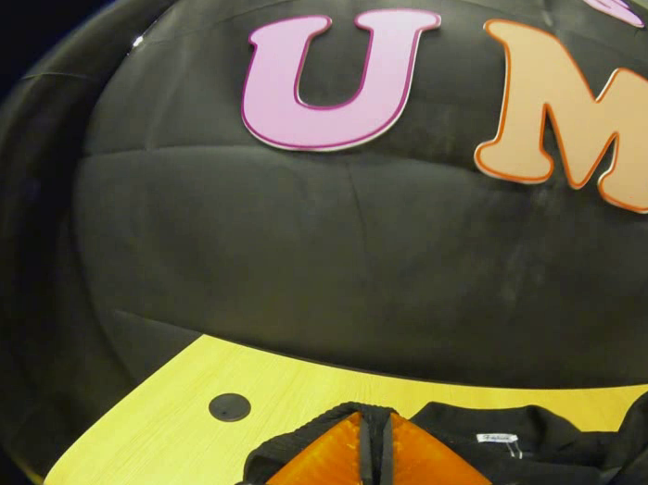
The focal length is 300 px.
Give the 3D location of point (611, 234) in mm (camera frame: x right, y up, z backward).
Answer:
(389, 30, -260)

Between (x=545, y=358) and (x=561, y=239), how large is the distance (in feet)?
0.72

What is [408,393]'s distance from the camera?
1.075 feet

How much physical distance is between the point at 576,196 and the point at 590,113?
0.493 ft

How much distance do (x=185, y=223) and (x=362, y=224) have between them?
277 millimetres

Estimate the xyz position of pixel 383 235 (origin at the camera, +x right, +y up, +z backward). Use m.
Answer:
(0.076, 0.011, -0.374)

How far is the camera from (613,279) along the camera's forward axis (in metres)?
0.27

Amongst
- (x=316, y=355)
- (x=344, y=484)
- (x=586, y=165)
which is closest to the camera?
(x=344, y=484)

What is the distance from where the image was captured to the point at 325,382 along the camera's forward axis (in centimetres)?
34.9

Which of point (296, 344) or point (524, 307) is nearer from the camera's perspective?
point (524, 307)

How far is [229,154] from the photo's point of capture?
0.40 metres

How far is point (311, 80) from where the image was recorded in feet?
1.19

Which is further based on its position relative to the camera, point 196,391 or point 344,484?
point 196,391

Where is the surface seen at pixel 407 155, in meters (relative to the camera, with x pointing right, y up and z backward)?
(0.100, 0.128, -0.348)

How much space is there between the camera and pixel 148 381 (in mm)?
303

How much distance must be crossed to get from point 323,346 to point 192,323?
237mm

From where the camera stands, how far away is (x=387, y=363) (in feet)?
1.34

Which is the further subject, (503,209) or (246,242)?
(246,242)

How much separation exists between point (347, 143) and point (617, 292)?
1.522 ft

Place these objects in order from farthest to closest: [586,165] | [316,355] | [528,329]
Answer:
[316,355], [528,329], [586,165]

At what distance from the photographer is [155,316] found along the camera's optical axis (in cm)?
47.8

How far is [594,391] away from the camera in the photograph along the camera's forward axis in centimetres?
26.4

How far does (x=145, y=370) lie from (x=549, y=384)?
2.673 feet
